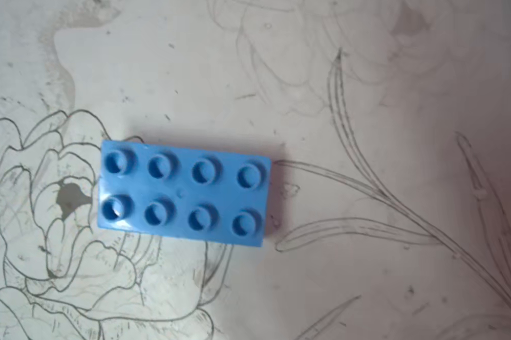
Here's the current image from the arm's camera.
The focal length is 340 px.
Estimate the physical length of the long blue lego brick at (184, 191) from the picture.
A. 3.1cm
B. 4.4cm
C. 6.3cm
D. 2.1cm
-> C
